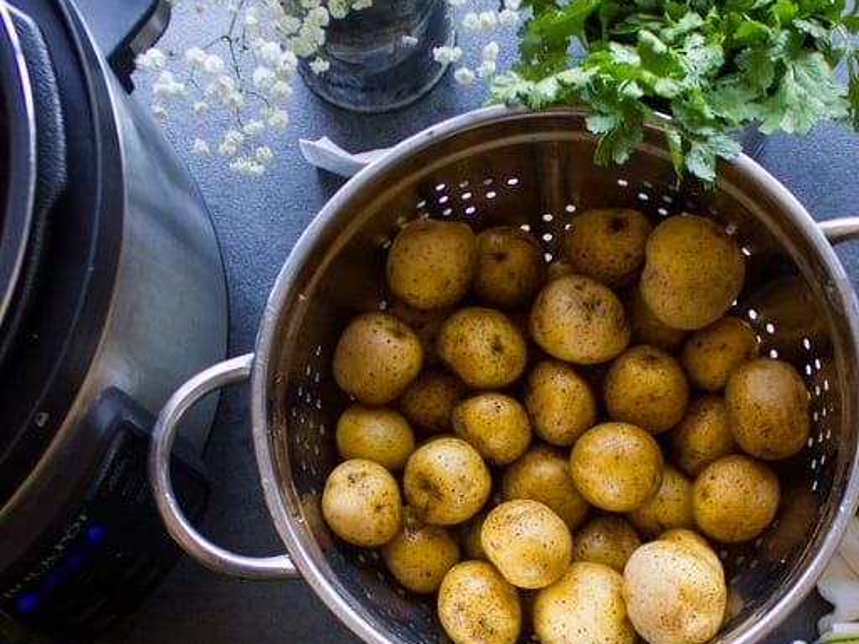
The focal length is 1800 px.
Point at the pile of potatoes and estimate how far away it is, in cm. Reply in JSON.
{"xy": [561, 431], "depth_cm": 82.9}
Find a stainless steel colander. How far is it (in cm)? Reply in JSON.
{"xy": [547, 202], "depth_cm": 83.1}
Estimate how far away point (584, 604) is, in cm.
80.2
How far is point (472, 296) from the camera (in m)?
0.84
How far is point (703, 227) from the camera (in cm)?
78.8
